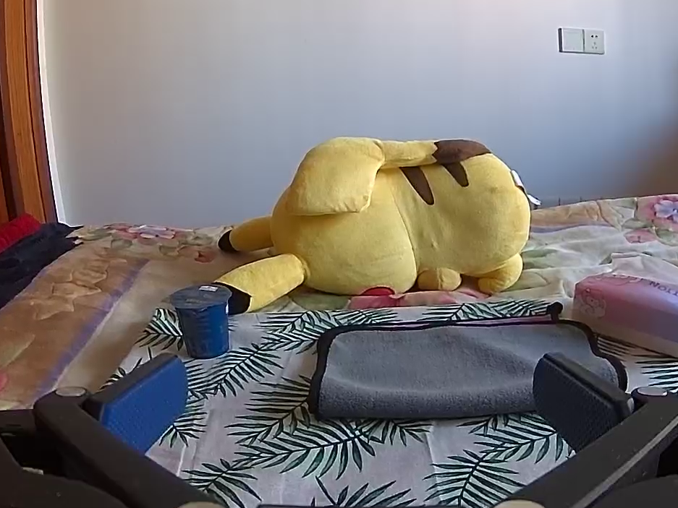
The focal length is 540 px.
Depth of the pink tissue pack from the viewer? In millimeters, please. Roughly is fine. Format: JSON
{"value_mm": 524}
How much is the distance from the blue cup located at (202,322) to the pink tissue pack located at (642,311)? In millimeters, please. Roughly is fine. Format: JSON
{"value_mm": 469}
What's the depth to the blue cup? In millimeters, please. Roughly is fine. Format: JSON
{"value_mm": 538}
Which one is more distant from the lens: the grey towel or the leaf-print cloth? Format: JSON
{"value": "grey towel"}
distance from the leaf-print cloth located at (331,441) to the yellow plush toy located at (403,225)? In millimeters, please. Roughly is fine. Format: JSON
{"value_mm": 395}
